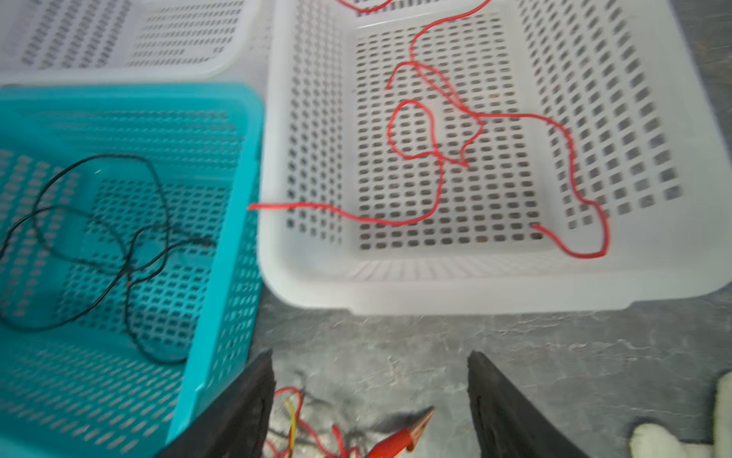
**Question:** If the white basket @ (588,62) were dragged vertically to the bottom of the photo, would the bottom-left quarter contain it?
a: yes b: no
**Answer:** b

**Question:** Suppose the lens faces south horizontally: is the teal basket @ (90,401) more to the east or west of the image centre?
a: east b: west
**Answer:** a

